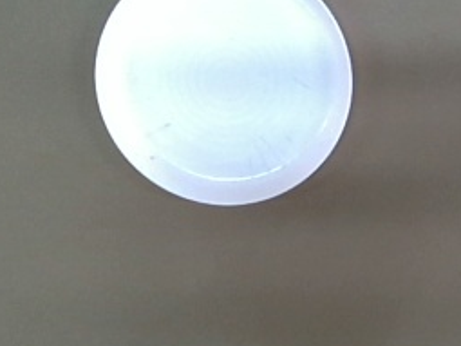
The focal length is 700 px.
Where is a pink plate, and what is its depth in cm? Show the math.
Position in the image: (221, 78)
Edge pixels: (94, 79), (353, 79)
Apparent span = 353 - 94 = 259 px
Physical span ~ 18.7 cm
Depth = focal length * physical span / apparent span = 700 * 18.7 / 259 = 50.5 cm
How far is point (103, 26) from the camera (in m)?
0.510
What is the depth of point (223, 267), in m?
0.563
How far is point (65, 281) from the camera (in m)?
0.564
